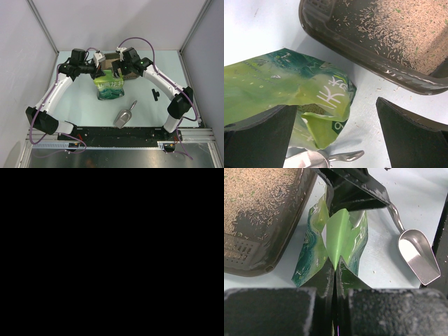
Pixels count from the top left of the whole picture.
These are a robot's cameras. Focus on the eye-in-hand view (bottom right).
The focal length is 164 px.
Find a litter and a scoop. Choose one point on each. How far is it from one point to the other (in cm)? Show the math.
Litter: at (245, 183), depth ≈ 42.3 cm
Scoop: at (418, 256), depth ≈ 43.2 cm
Difference in the image plane ≈ 49.4 cm
Depth difference = 43.2 - 42.3 = 0.9 cm
Distance = sqrt(difference in the image plane^2 + depth difference^2) = sqrt(49.4^2 + 0.9^2) = 49.4 cm
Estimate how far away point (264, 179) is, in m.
0.431
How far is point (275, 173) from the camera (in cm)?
43.7
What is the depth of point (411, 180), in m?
0.480
